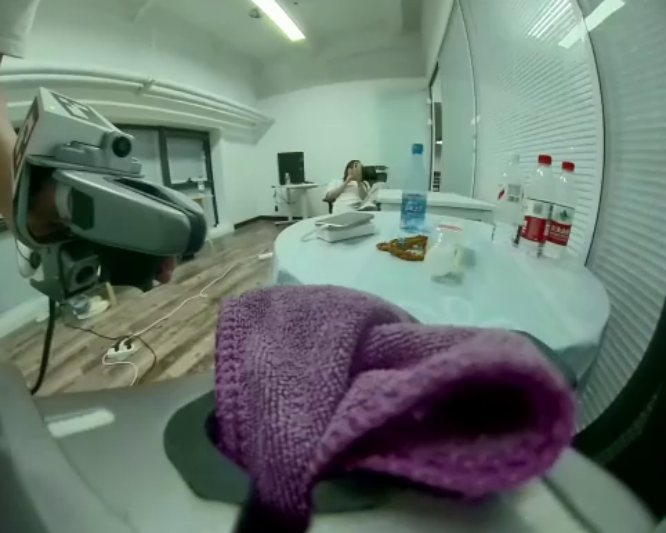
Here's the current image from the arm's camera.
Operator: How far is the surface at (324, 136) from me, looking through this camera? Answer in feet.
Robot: 10.3 feet
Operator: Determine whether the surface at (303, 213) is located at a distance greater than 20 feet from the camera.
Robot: no
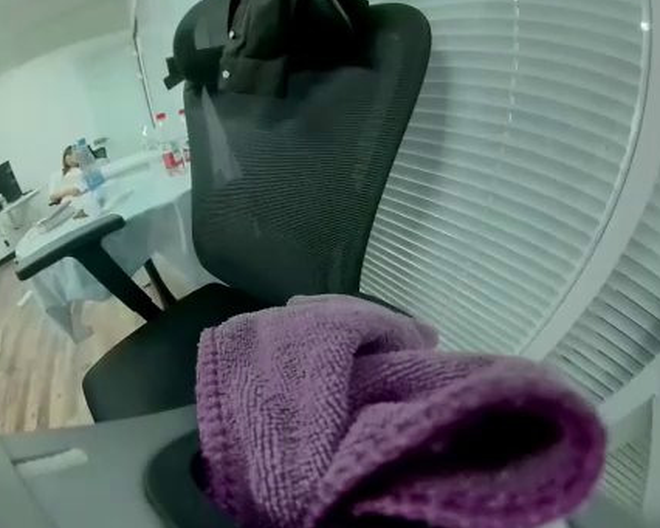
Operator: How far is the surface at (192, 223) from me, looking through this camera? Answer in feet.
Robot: 1.7 feet
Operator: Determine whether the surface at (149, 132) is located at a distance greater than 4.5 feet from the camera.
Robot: no
